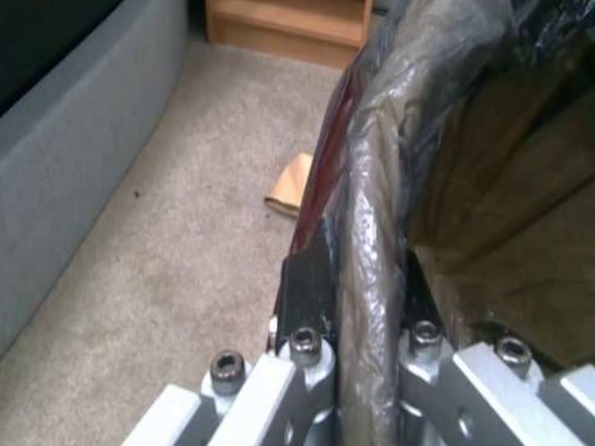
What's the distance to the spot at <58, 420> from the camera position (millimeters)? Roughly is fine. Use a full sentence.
The spot at <58, 420> sits 494 millimetres from the camera.
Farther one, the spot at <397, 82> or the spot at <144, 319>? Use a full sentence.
Comparing the spot at <397, 82> with the spot at <144, 319>, the object at greater depth is the spot at <144, 319>.
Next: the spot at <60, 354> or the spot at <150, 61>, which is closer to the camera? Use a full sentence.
Looking at the spot at <60, 354> and the spot at <150, 61>, what sits nearer the lens is the spot at <60, 354>.
